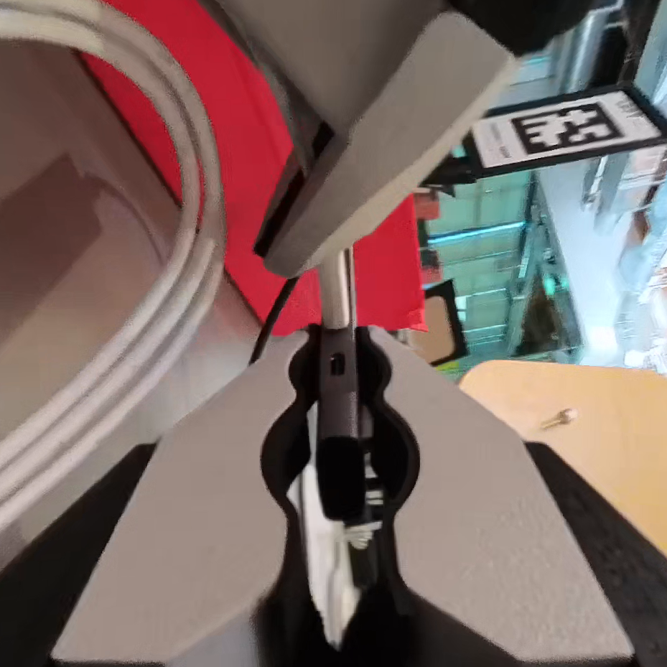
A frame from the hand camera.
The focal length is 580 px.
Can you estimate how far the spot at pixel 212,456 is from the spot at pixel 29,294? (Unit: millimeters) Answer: 87 millimeters
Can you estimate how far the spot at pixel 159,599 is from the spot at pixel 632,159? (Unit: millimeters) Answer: 5521 millimeters
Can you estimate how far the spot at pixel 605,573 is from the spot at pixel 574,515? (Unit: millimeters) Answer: 10 millimeters
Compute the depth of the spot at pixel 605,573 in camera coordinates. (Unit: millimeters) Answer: 69 millimeters
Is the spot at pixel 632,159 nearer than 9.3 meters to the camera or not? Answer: Yes
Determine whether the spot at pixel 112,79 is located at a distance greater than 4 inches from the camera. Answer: Yes
